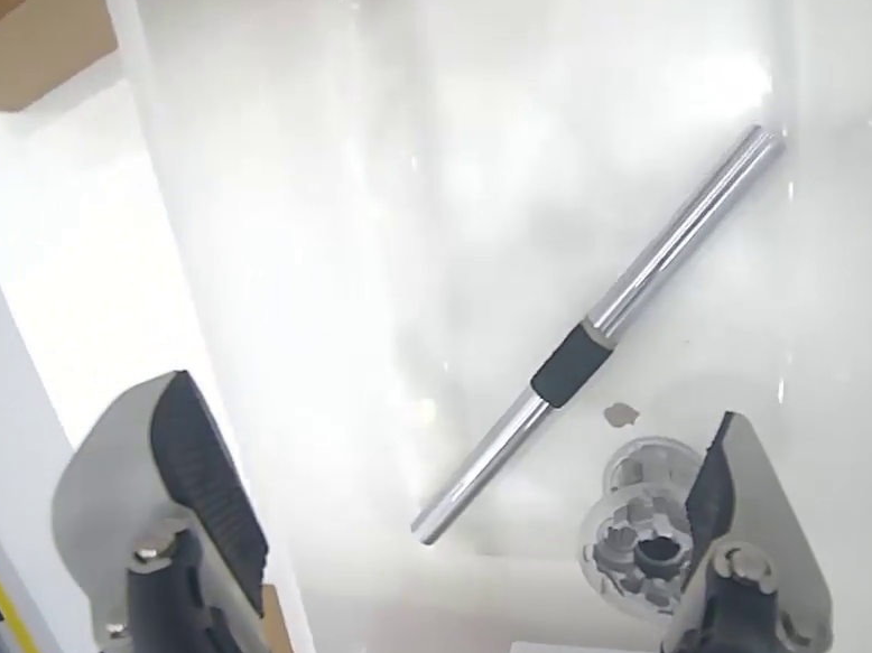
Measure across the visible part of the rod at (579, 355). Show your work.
Actual size: about 21.7 cm
Edge pixels: (422, 543), (770, 130)
Apparent size = sqrt((770 - 422)^2 + (543 - 130)^2) = 540 px
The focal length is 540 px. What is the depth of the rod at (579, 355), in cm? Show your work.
Distance = focal length * actual size / apparent size = 540 * 21.7 / 540 = 21.7 cm
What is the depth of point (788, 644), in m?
0.080
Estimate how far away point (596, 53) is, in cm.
18.2
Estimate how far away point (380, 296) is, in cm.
23.8
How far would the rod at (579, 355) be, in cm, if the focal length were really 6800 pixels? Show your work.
Distance = focal length * actual size / apparent size = 6800 * 21.7 / 540 = 273.3 cm
